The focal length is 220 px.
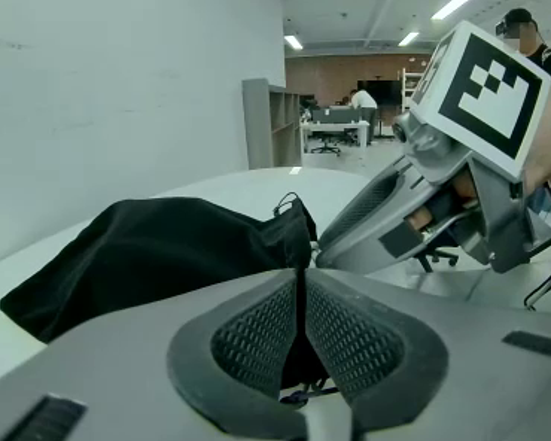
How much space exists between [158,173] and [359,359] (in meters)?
0.626

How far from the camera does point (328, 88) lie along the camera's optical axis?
3.724m

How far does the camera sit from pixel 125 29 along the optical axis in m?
0.343

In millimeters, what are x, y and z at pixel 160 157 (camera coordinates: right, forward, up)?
(-317, 566, 158)

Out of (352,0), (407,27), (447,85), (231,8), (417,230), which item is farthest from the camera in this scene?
(407,27)

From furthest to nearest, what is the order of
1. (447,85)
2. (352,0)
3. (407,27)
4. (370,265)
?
(407,27) → (352,0) → (370,265) → (447,85)

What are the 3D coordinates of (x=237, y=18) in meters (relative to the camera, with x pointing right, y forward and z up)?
(-0.209, 0.783, 0.931)

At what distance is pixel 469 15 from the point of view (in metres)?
1.834

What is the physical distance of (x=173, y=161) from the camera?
0.621m

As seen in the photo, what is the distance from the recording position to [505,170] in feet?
0.256

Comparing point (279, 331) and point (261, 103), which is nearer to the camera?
point (279, 331)

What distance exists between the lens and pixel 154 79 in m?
0.477

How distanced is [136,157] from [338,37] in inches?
169.26

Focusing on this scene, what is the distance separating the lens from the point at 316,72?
3.606 m

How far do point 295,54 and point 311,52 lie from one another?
0.330 m

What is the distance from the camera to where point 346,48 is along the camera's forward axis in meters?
3.308

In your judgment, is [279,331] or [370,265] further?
[370,265]

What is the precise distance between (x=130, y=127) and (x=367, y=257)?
0.556 m

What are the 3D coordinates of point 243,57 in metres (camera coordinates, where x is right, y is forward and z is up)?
(-0.180, 0.918, 0.793)

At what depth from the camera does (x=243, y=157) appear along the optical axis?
1.087 metres

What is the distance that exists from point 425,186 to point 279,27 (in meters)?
1.985

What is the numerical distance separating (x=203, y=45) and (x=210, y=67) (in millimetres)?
89
